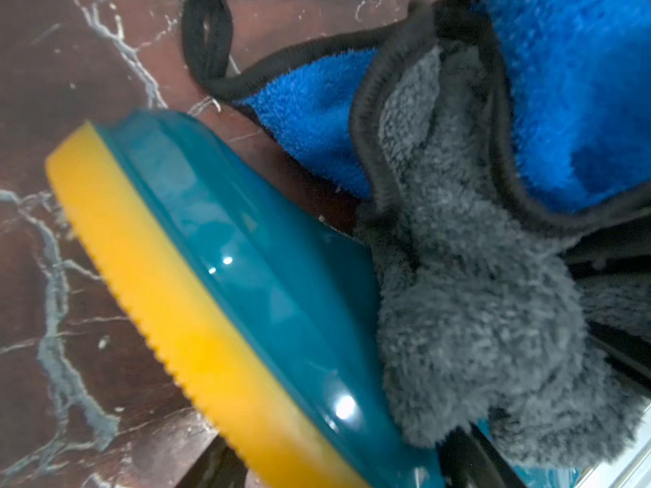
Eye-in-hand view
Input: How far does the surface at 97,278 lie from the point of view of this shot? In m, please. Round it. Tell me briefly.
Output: Seen from the camera, the surface at 97,278 lies at a depth of 0.12 m.
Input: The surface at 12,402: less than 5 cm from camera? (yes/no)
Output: no
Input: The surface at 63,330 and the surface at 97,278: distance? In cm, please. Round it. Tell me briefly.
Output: The Euclidean distance from the surface at 63,330 to the surface at 97,278 measures 2 cm.
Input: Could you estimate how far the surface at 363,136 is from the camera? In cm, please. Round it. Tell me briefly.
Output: From the viewpoint of this photo, the surface at 363,136 is 9 cm away.
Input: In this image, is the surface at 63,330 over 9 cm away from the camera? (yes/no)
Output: yes
